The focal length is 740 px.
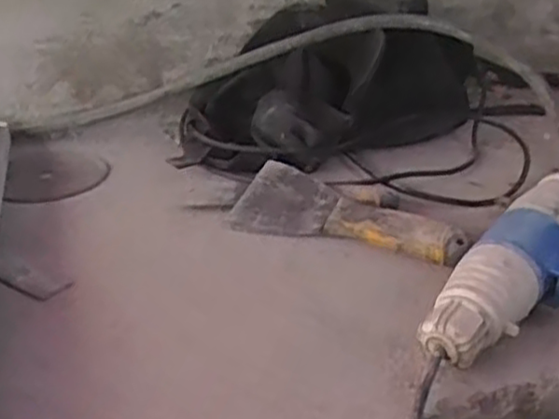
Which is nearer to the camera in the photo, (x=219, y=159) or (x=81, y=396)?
(x=81, y=396)

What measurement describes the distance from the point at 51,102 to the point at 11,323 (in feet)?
1.114

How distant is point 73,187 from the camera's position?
25.00 inches

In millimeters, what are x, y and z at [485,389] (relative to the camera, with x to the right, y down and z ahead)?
(110, 96, 395)

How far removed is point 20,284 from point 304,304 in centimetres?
18.7

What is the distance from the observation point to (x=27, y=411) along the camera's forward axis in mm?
391

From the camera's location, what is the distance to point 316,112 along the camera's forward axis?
2.049 ft

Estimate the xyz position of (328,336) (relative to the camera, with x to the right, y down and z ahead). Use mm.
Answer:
(29, 76, 447)

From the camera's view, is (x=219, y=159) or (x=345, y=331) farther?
(x=219, y=159)

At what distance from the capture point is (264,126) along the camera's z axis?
0.640 meters

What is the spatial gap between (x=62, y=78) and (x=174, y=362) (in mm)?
403

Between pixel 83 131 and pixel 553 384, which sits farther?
pixel 83 131

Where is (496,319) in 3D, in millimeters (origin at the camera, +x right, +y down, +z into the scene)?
(117, 60, 399)

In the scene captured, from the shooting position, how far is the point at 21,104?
73.1 centimetres

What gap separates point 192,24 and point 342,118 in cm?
20.7

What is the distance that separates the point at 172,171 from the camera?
0.647 metres

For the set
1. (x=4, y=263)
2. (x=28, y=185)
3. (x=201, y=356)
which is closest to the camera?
(x=201, y=356)

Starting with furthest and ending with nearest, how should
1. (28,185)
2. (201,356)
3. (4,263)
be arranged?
(28,185) → (4,263) → (201,356)

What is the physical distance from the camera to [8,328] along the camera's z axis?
44.8cm

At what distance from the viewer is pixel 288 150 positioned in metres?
0.647

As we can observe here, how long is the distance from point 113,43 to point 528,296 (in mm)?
482

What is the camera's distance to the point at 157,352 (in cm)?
43.4

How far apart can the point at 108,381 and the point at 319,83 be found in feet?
1.192
